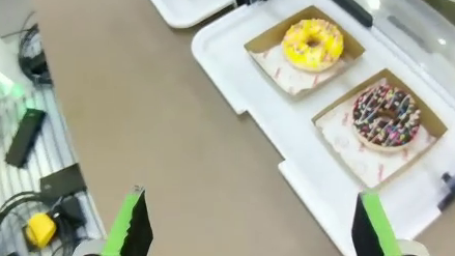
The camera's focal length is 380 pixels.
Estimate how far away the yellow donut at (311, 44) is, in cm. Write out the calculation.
Real size ~ 9.2 cm
Edge pixels: (282, 45), (342, 45)
Apparent size = 342 - 282 = 60 px
Distance = focal length * real size / apparent size = 380 * 9.2 / 60 = 58.3 cm
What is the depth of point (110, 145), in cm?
57.7
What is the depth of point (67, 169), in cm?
72.5
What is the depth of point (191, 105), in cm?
58.7
